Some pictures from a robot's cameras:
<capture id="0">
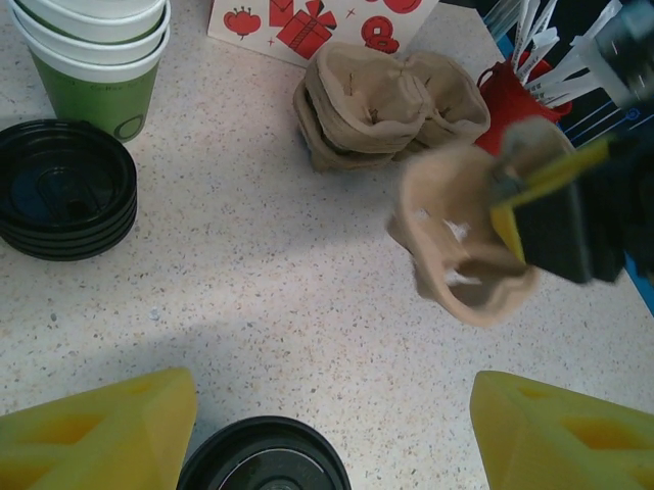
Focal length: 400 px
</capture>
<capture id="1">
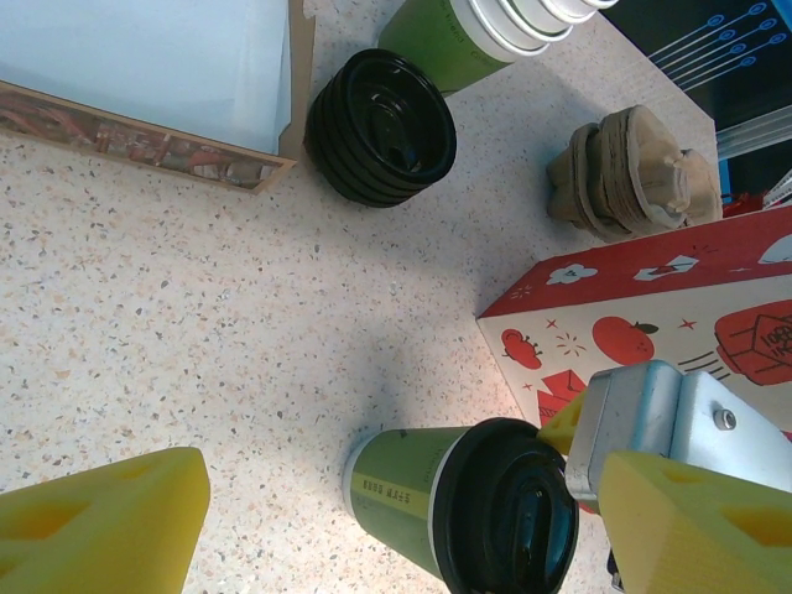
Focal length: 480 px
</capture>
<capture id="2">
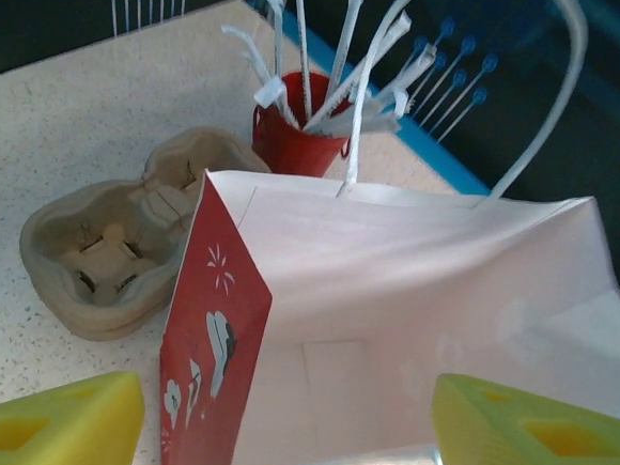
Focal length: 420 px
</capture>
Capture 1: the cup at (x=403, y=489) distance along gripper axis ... 0.10m
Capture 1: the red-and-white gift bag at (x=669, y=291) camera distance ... 0.28m
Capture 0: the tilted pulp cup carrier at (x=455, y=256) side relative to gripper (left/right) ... right
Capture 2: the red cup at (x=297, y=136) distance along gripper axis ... 0.33m
